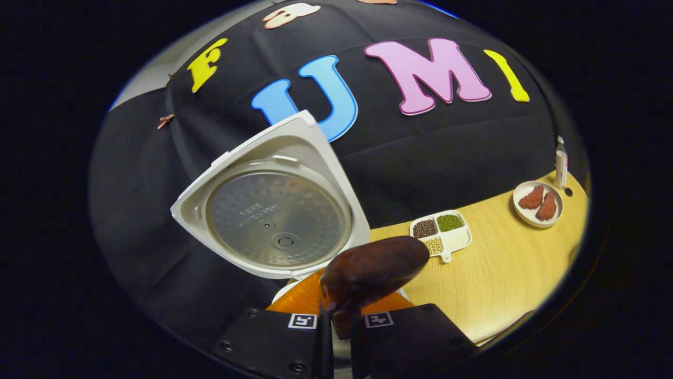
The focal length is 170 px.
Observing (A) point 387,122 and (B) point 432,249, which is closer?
(B) point 432,249

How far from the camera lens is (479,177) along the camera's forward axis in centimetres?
44.4

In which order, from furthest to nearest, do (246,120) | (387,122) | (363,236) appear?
(246,120) > (387,122) > (363,236)

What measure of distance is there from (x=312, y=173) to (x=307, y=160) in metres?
0.02

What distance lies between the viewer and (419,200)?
541 mm

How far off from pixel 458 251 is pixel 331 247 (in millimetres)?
325

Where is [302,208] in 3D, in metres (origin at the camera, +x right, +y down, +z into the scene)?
(-0.041, 0.019, 0.195)

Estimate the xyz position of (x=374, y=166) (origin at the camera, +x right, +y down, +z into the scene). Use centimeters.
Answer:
(11.4, -9.6, 50.5)

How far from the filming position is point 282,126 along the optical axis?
0.436ft

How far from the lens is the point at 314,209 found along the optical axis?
7.76 inches

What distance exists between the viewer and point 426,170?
48.1 centimetres

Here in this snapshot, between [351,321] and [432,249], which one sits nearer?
[351,321]

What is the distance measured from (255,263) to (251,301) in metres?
0.89

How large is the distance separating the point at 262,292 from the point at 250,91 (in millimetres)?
1152

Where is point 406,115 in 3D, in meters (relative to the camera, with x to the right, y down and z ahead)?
(0.199, -0.257, 0.405)

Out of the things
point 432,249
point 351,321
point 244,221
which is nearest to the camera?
point 351,321

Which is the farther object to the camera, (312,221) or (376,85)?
(376,85)

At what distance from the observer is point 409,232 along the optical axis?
1.479 ft

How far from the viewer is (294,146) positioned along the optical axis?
0.15 metres

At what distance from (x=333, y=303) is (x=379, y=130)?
0.48 m

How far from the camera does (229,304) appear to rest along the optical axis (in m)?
0.68

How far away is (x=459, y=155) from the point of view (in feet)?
1.40

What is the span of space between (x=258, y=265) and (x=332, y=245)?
0.467 ft
